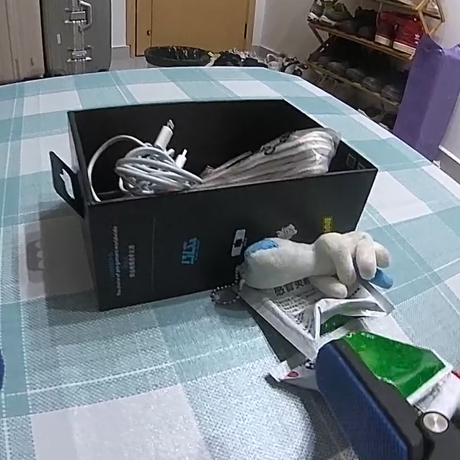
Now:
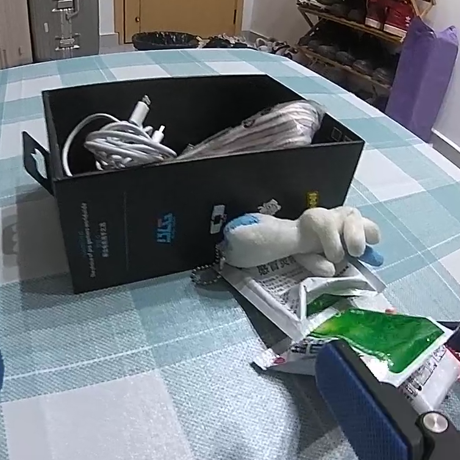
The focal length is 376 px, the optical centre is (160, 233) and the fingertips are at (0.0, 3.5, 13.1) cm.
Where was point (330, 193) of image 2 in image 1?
[344, 218]
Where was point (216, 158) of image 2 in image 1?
[239, 187]
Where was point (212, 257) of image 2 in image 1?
[231, 278]
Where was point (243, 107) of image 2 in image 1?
[261, 132]
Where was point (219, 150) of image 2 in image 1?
[241, 176]
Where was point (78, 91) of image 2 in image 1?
[102, 113]
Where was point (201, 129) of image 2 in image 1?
[221, 153]
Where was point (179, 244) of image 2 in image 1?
[201, 265]
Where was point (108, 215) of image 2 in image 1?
[136, 237]
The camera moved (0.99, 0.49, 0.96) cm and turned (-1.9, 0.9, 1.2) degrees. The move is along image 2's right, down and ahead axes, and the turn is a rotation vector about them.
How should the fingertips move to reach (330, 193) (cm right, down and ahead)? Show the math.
Same point in image 1: (344, 218)
Lens distortion: too large to triangulate
Depth by eye ≈ 21.3 cm
Right of the camera ≈ 10.4 cm
Down from the camera ≈ -2.5 cm
Offset = (right, down, depth) - fingertips = (10.4, -2.5, 21.3) - (0.0, 3.5, 13.1) = (10.4, -6.0, 8.2) cm
Between the fingers? no
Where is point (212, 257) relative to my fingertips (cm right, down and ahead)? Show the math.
Same point in image 1: (231, 278)
Lens distortion: too large to triangulate
Depth by eye ≈ 21.5 cm
Right of the camera = (x - centre x) × depth / focal length = (212 - 160) × 21.5 / 376 = 3.0 cm
Down from the camera = (y - centre y) × depth / focal length = (257 - 233) × 21.5 / 376 = 1.4 cm
Offset = (right, down, depth) - fingertips = (3.0, 1.4, 21.5) - (0.0, 3.5, 13.1) = (3.0, -2.1, 8.4) cm
Between the fingers? no
